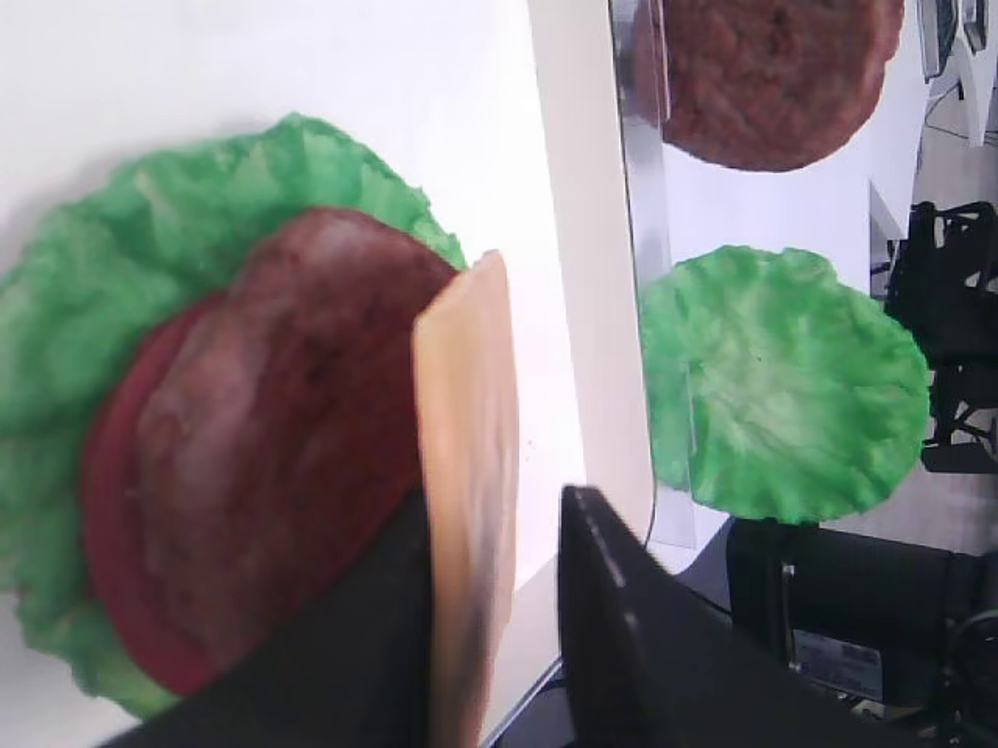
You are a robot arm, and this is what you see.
> Could you work out the full three-part move from my fingertips to the meat patty @ <774, 78> (inches)? Round it.
right by 4 in, up by 2 in, forward by 7 in
